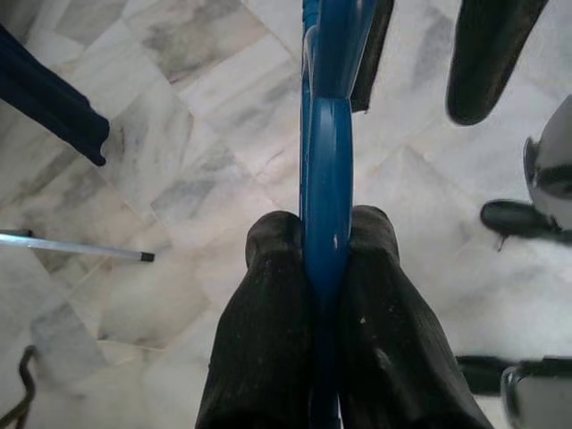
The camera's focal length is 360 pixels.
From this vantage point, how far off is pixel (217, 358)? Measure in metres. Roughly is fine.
0.06 metres

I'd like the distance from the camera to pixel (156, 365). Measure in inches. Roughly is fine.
33 inches

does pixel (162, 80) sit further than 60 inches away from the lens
no

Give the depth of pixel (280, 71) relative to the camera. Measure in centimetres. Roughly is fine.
91 centimetres

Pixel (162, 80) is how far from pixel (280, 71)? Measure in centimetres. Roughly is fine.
35 centimetres

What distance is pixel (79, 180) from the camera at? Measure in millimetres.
1016 millimetres

